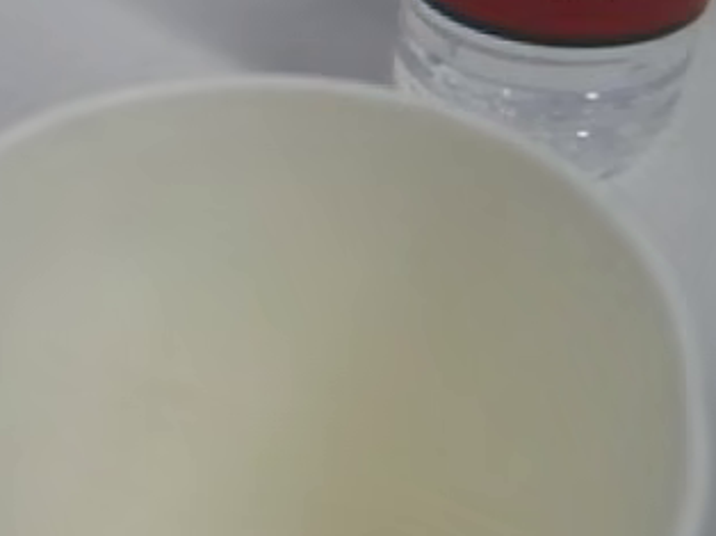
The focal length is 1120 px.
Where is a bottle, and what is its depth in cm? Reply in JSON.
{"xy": [550, 5], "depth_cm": 21.0}
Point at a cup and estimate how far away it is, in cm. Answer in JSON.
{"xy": [240, 336], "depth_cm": 13.0}
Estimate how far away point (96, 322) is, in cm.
12.0
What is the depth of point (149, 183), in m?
0.114
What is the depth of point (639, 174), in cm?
24.2
